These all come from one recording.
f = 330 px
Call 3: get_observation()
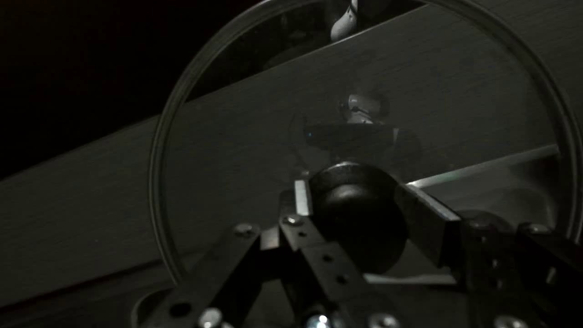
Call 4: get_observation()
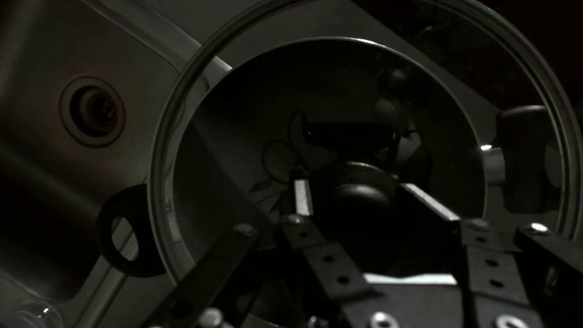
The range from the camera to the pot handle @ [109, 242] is 0.302 metres.
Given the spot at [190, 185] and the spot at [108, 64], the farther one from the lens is the spot at [108, 64].
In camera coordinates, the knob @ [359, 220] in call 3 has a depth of 0.158 metres.
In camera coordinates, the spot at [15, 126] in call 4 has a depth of 0.581 metres.
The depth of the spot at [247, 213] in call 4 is 0.225 metres.
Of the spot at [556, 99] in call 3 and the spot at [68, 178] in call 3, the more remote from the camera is the spot at [68, 178] in call 3.
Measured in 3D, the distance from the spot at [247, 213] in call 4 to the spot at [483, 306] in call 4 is 0.166 metres.
